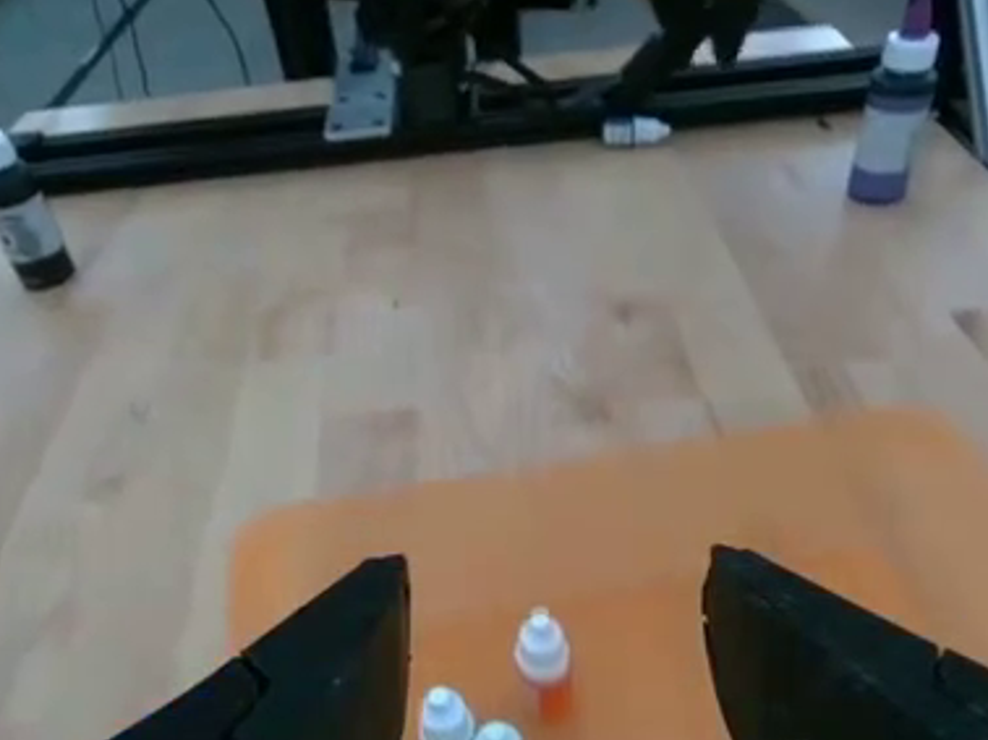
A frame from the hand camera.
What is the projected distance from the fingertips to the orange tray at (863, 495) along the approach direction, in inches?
9.0 in.

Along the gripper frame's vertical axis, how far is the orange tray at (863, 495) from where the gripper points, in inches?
Down: 3.7 in.

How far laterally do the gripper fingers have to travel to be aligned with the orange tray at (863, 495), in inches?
Right: 6.1 in.

